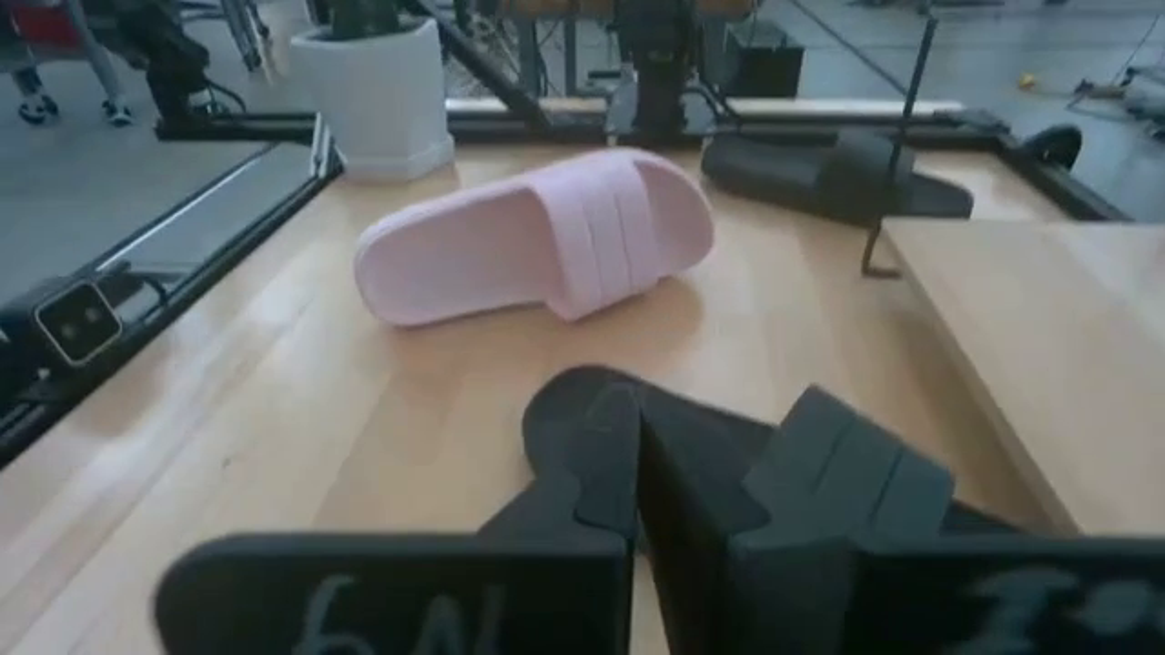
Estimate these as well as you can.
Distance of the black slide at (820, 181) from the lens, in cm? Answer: 51.8 cm
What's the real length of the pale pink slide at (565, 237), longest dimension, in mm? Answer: 239 mm
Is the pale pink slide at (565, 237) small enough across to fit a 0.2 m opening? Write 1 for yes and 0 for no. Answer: 1
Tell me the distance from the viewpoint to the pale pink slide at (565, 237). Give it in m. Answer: 0.369 m
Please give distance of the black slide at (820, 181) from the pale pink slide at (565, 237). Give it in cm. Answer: 27.4 cm
